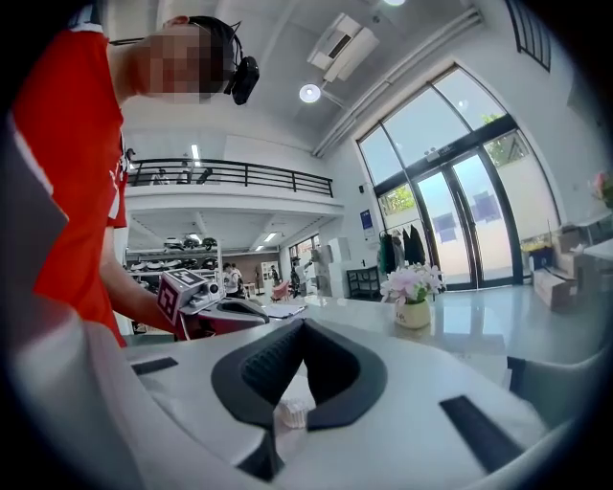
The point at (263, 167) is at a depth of 9.4 ft.
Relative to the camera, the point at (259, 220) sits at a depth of 11.6 ft.
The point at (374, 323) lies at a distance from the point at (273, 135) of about 14.3 ft.
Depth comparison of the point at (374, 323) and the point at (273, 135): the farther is the point at (273, 135).
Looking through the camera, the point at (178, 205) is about 6.1 ft away.
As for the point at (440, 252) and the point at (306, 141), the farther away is the point at (306, 141).
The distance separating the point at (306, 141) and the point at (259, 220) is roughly 8.8 ft.
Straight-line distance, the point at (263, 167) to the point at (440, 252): 12.5 ft.
